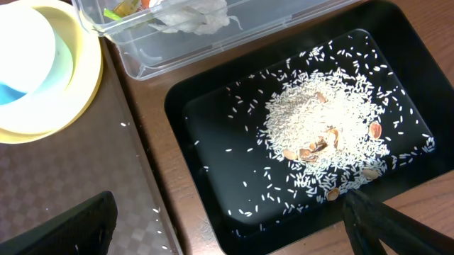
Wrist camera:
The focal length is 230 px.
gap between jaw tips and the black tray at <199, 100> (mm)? Around 194 mm, I'd say.
